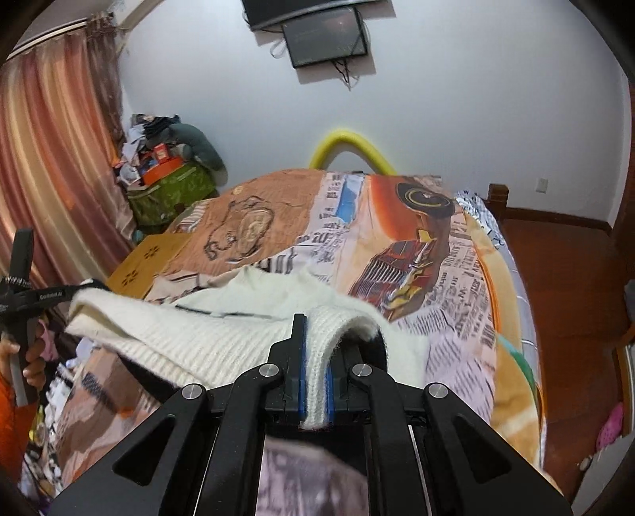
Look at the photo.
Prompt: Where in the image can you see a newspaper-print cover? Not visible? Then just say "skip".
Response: (437, 258)

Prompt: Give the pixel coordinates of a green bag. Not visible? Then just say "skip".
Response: (167, 187)

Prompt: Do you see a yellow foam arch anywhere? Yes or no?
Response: Yes.

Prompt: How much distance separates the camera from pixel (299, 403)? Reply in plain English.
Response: In camera coordinates, pixel (299, 403) has a depth of 6.6 centimetres.

